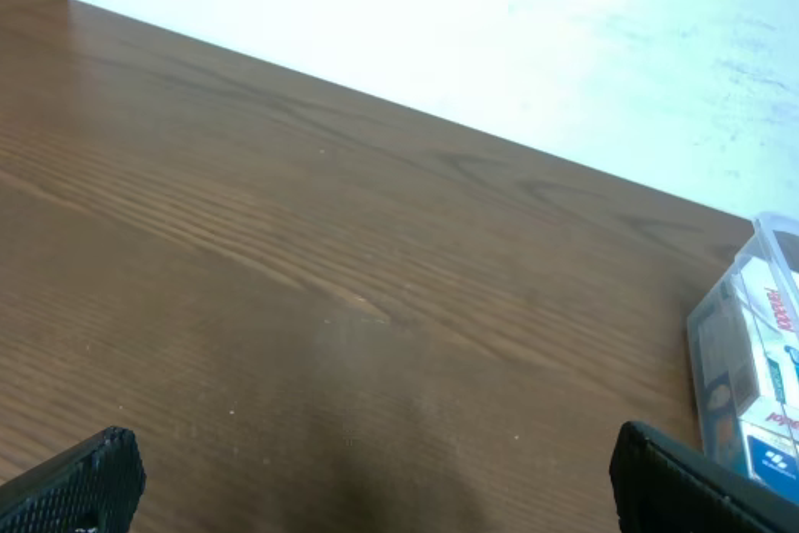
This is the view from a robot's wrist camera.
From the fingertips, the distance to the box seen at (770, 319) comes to 34.4 cm.
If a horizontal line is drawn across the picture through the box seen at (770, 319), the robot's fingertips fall below it.
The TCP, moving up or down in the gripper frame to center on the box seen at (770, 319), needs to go 9.3 cm down.
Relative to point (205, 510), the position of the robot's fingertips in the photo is higher.
